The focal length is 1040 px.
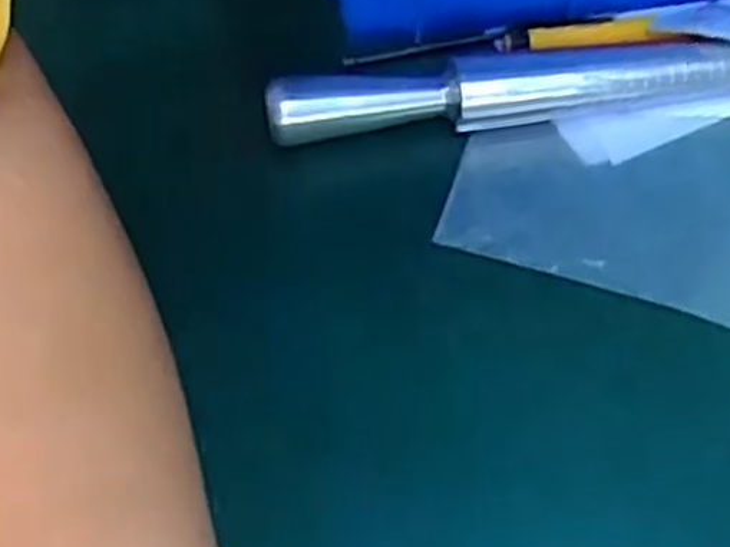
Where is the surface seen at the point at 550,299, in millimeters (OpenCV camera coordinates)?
(55, 7, 311)

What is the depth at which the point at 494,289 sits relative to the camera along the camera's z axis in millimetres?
314

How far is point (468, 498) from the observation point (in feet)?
0.932

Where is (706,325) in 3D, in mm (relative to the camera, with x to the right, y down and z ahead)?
(101, 15, 307)

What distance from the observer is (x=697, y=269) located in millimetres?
315

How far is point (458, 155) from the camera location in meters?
0.343

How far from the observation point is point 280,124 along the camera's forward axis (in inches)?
13.23

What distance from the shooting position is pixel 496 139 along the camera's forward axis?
0.345 metres

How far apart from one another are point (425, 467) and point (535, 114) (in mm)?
124

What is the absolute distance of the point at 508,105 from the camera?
0.338m

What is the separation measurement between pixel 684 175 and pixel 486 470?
0.389ft

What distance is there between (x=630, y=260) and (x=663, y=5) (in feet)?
0.360

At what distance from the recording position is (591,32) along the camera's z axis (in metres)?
0.353

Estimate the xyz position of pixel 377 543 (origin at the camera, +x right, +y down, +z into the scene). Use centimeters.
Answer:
(0.4, 7.0, 28.2)

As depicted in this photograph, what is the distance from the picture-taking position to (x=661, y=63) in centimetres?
33.5
